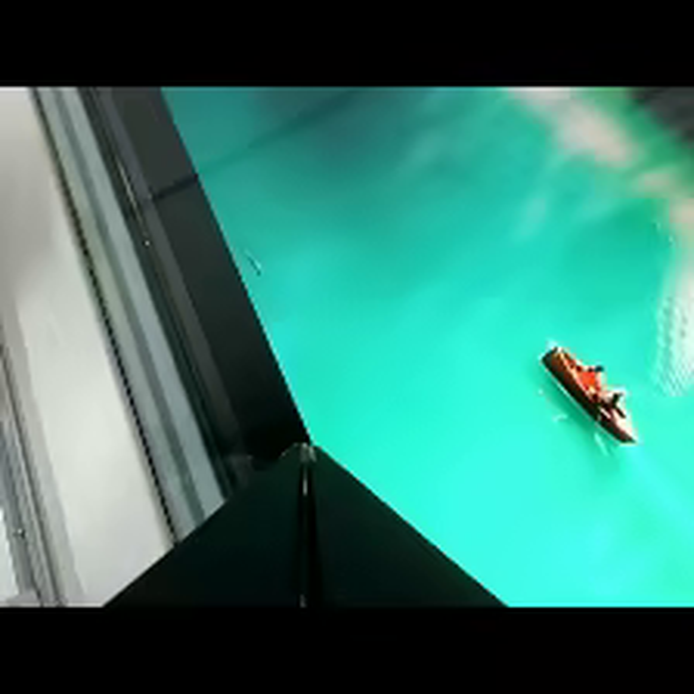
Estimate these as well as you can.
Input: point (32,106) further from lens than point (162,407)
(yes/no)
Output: Yes.
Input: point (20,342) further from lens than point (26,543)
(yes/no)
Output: Yes.
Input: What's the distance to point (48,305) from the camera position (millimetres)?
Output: Around 579 mm.
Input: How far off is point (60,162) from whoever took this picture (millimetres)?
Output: Around 638 mm.
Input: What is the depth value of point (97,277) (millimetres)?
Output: Around 576 mm.
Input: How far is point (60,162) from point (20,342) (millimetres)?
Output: Around 179 mm.
